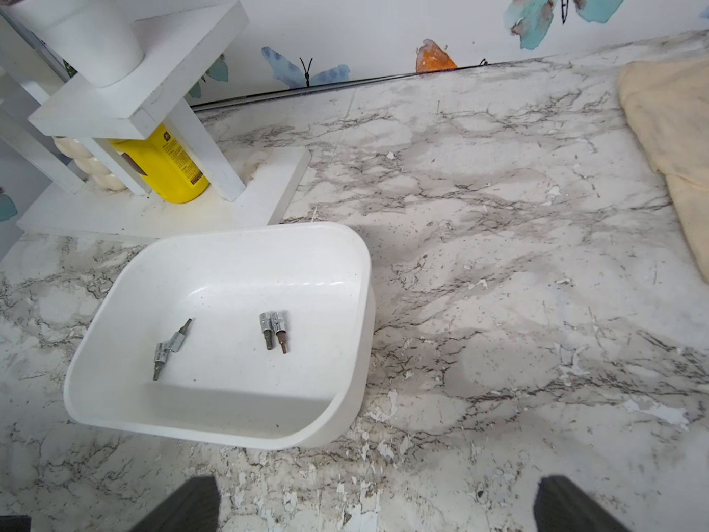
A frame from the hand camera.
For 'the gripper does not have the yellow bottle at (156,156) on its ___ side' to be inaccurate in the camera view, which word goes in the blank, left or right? Left
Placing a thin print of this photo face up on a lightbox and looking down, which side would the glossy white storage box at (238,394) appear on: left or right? Left
